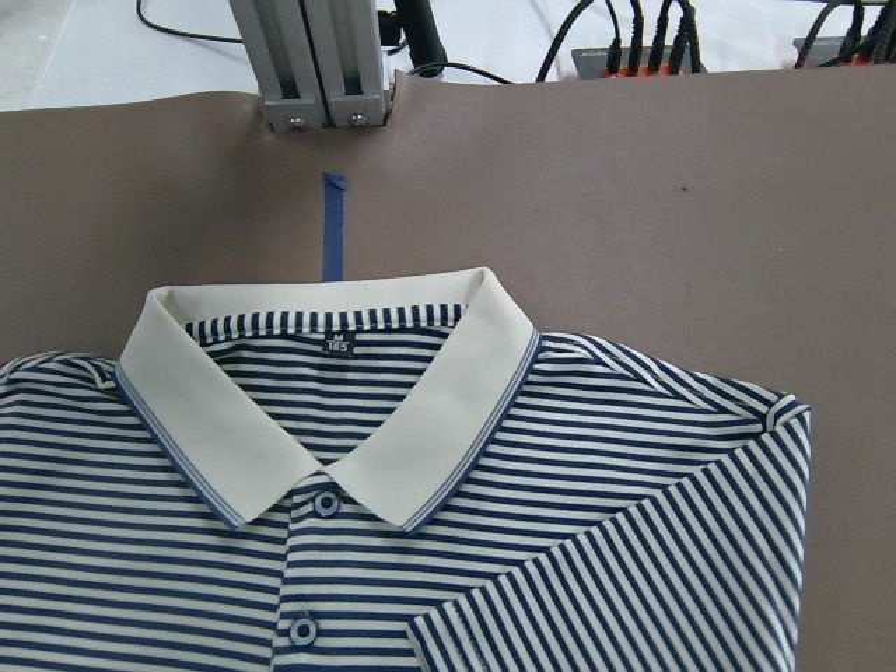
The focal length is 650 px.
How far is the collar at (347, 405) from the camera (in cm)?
28.7
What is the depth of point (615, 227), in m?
0.34
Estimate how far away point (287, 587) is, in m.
0.26
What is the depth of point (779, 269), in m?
0.33
